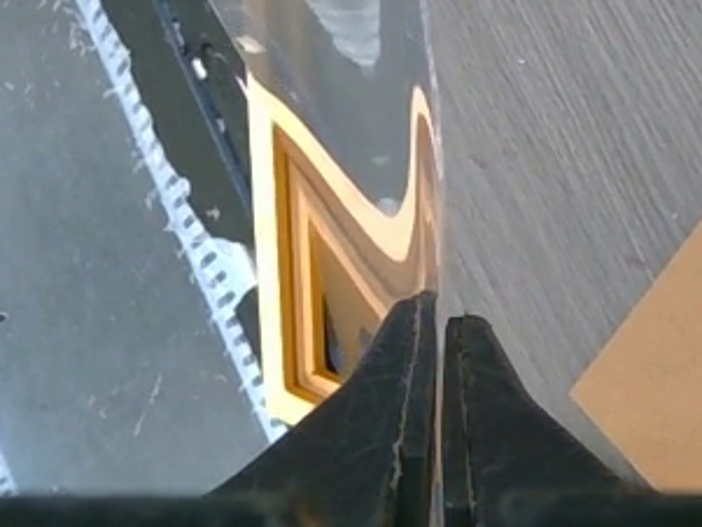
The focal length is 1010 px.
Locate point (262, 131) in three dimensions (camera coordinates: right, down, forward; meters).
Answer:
(-0.036, -0.056, 0.429)

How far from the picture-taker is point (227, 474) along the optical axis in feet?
1.802

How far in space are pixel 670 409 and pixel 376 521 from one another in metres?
0.275

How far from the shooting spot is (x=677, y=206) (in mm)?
311

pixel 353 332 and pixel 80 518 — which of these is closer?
pixel 80 518

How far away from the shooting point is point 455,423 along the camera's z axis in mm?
100

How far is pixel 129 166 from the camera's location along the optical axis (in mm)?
547

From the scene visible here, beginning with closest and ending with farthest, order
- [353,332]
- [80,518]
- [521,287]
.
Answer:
[80,518] → [521,287] → [353,332]

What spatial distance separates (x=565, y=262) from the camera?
1.146 ft

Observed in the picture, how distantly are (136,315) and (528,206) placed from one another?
0.951ft

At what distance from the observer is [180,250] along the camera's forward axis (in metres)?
0.530

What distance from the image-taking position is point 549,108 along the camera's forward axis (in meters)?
0.339

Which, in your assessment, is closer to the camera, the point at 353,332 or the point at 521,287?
the point at 521,287

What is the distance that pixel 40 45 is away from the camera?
58.7 cm

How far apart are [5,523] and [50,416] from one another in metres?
0.692

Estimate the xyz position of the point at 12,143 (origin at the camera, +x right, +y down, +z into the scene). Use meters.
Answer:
(-0.205, -0.075, 0.641)

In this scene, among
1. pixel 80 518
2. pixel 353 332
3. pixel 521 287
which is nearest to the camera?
pixel 80 518

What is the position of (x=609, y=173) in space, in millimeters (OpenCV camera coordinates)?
(86, -30, 327)

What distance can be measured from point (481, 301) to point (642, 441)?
0.269 ft

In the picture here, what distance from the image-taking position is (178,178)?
1.686ft

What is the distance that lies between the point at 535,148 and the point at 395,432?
10.44 inches

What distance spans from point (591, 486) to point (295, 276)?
0.364 meters
